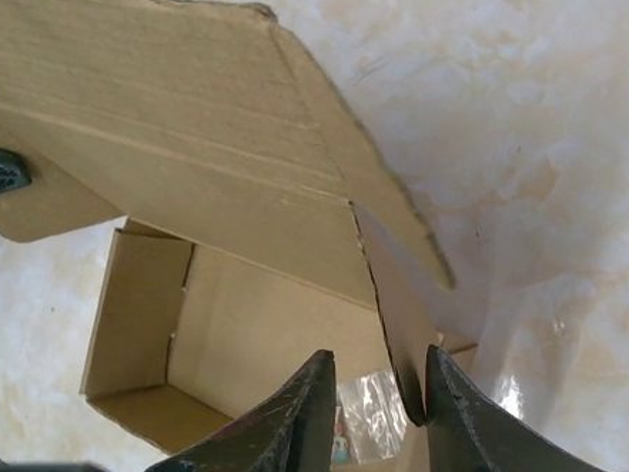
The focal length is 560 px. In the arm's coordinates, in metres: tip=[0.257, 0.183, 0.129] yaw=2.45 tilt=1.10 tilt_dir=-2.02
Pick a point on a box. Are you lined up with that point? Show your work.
Box: at (193, 303)
Going straight down, the gripper lands at: (488, 371)
Gap right in the image: about -0.173 m
Gap up in the image: about 0.040 m
Image right, in the arm's axes = (cos(yaw), sin(yaw)) = (cos(2.45), sin(2.45)) = (-0.770, 0.638)
Image up, in the arm's axes = (-sin(yaw), cos(yaw)) = (-0.638, -0.770)
Move = gap right * image right + gap up * image up = -0.173 * (-0.770, 0.638) + 0.040 * (-0.638, -0.770) = (0.108, -0.141) m
Target = tip + move = (0.257, 0.183) + (0.108, -0.141) = (0.365, 0.042) m
Distance to move = sqrt(0.108^2 + (-0.141)^2) = 0.178 m
Lined up (within 0.02 m)? 0.178 >= 0.02, so no
